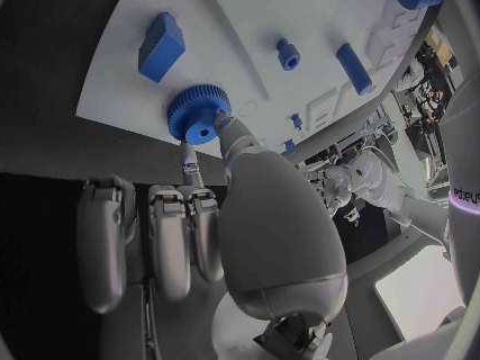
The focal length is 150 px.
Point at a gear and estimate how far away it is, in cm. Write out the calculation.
Position in the image: (198, 114)
Endpoints: (180, 140), (213, 86)
Size in the image = √((213 - 180)² + (140 - 86)²) = 63 px
True size ≈ 4.9 cm
Depth = focal length × true size / size in the image = 150 × 4.9 / 63 = 11.7 cm
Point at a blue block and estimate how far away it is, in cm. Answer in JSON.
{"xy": [161, 46], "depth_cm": 5.2}
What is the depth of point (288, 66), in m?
0.085
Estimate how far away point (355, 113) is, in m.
0.326
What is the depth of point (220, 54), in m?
0.094
